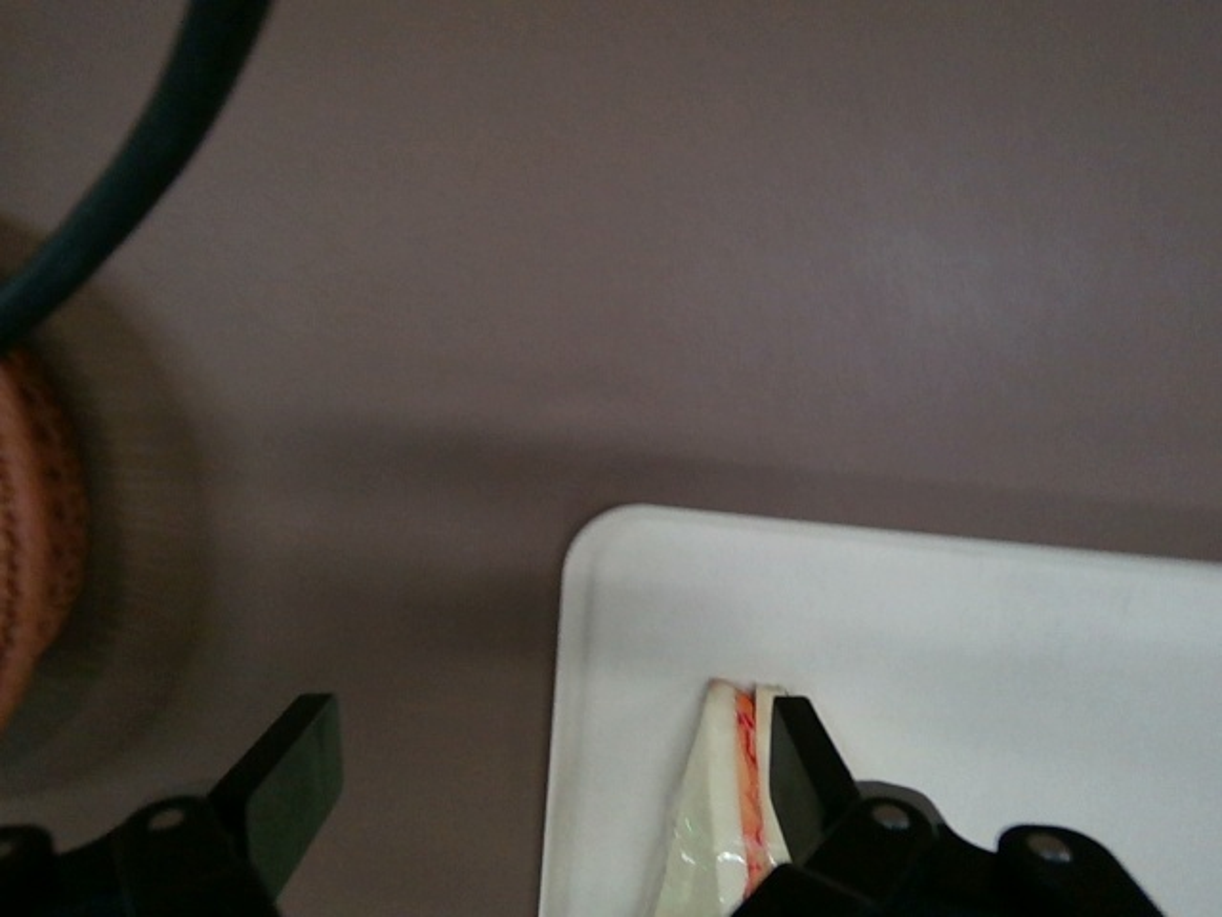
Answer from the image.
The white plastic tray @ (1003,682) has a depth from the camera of 0.310 m.
